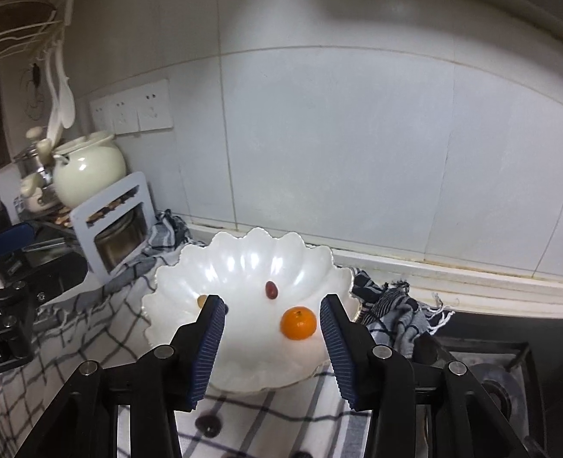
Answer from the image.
The distance between the lens and the point at <452, 285> is 38.2 cm.
The distance between the lens and the point at <286, 340> is 32.9 cm.
The distance between the lens and the shell dish at <251, 261> is 43.4 cm.
The distance between the lens and the checked cloth at <268, 416> is 24.2 cm.
The distance between the lens and the point at <278, 26> is 28.4 cm.
The distance between the lens and the point at <219, 65> is 33.9 cm.
The distance from the shell dish at <251, 261> to the checked cloth at <268, 416> is 25.0 cm.
